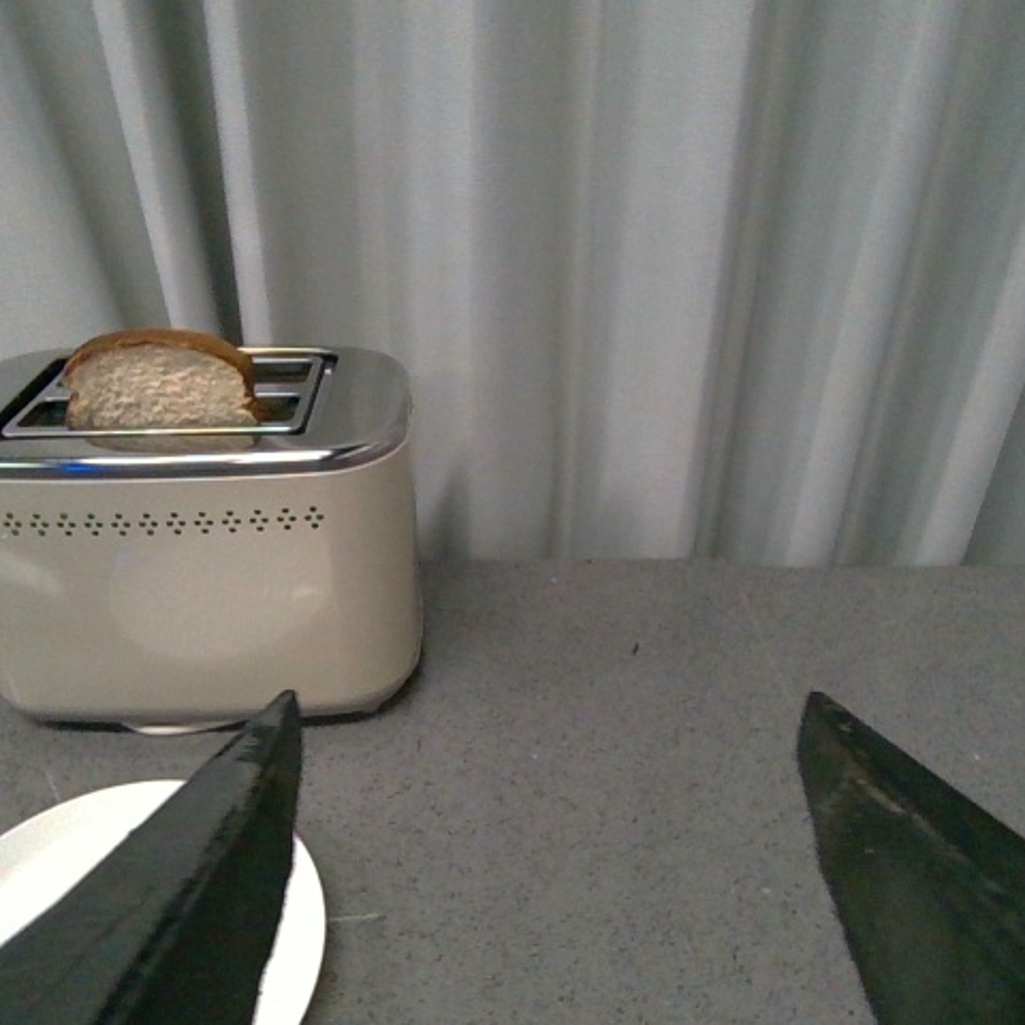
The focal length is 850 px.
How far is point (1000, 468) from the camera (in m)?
0.635
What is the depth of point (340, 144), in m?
0.546
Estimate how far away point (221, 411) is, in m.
0.422
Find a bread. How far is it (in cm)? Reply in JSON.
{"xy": [152, 379], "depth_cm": 41.3}
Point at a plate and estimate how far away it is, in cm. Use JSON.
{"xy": [39, 859], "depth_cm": 41.1}
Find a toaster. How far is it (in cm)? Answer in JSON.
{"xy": [156, 581], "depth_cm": 43.0}
